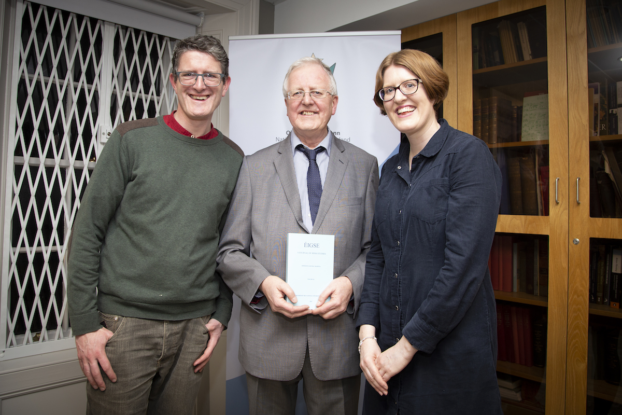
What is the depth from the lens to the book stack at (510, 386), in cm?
201.6
